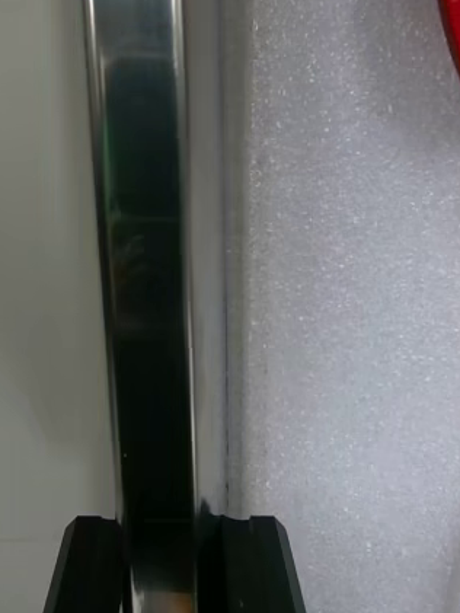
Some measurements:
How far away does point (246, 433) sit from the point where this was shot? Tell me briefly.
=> From where the picture was taken, point (246, 433) is about 11.2 cm away.
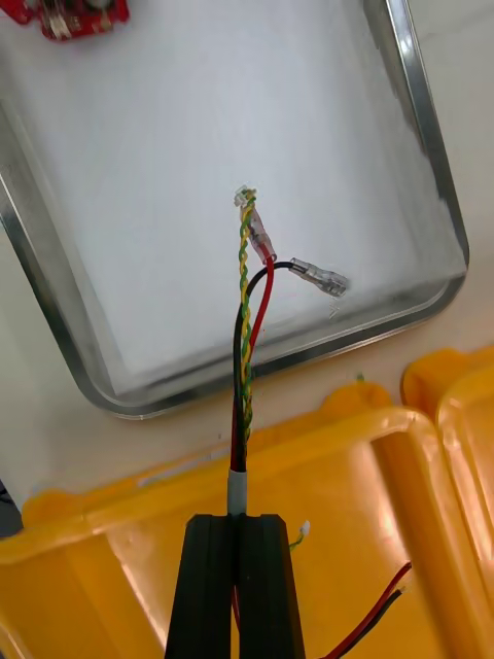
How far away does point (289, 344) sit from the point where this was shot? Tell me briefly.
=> From where the picture was taken, point (289, 344) is about 26.7 cm away.
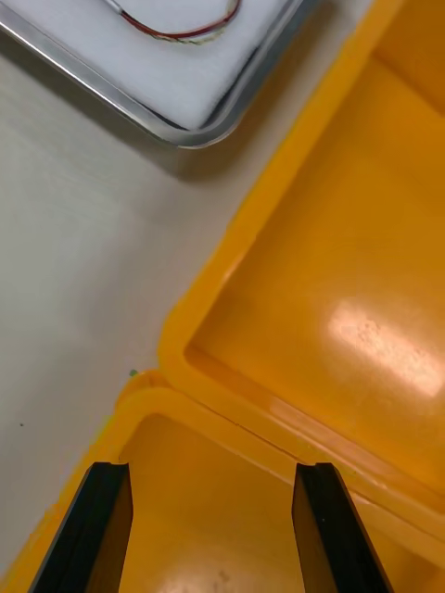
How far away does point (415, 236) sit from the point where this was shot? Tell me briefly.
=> From where the picture was taken, point (415, 236) is about 29.6 cm away.
